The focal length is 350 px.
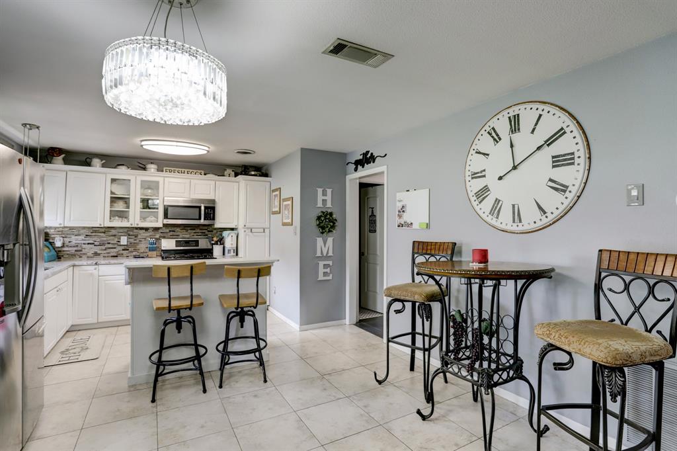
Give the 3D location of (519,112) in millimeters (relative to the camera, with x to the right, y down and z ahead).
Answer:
(1394, -869, 2736)

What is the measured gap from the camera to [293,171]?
4902mm

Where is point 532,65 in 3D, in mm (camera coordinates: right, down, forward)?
(1277, -1055, 2336)

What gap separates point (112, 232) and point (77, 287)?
100cm

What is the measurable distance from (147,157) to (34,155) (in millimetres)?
1352

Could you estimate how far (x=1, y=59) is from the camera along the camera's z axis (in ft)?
7.43

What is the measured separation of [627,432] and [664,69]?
205 centimetres

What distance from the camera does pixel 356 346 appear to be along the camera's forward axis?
4031 mm

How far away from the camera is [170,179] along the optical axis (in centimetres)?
536

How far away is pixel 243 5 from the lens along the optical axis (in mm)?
1734

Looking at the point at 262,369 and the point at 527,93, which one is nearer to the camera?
the point at 527,93

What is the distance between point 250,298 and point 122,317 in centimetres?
275

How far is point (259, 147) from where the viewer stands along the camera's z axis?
4691mm

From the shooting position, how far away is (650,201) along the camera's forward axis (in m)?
2.04

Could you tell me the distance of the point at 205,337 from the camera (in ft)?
11.0

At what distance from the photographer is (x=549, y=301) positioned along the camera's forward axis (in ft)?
8.31

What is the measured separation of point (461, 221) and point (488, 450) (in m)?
1.79

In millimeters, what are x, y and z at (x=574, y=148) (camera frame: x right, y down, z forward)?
(1589, -519, 2393)

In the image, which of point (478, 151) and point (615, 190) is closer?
point (615, 190)

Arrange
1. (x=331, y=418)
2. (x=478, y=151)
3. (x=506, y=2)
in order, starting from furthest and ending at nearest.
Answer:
(x=478, y=151)
(x=331, y=418)
(x=506, y=2)

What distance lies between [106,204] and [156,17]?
3.98 m

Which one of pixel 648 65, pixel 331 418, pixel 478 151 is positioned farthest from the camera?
pixel 478 151

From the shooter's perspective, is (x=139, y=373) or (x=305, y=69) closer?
(x=305, y=69)
